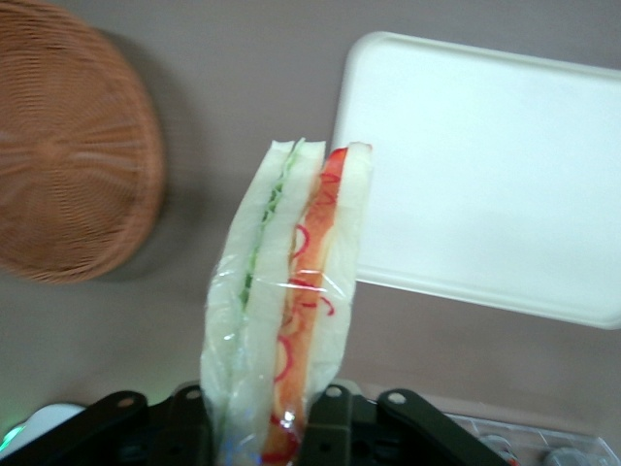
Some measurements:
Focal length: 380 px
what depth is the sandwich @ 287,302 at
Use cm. Maybe 12.4 centimeters.
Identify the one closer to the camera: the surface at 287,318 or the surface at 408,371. It looks like the surface at 287,318 is nearer.
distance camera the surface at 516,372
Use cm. It's 47.5 centimeters away.
